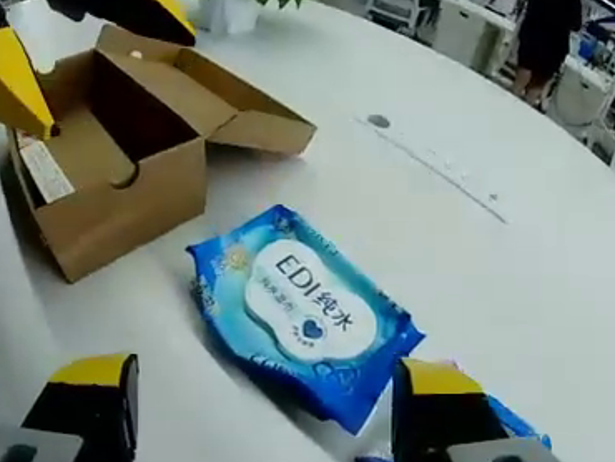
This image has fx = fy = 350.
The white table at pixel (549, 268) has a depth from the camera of 0.385m.
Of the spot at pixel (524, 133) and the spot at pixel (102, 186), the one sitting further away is the spot at pixel (524, 133).
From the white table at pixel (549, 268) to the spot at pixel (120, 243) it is 0.497m.
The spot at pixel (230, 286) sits 0.258m from the camera.
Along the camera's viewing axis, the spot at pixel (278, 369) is 0.218m out.
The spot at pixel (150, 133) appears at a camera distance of 0.337m.
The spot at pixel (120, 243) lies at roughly 0.272m from the camera.
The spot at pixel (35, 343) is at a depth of 0.209m.
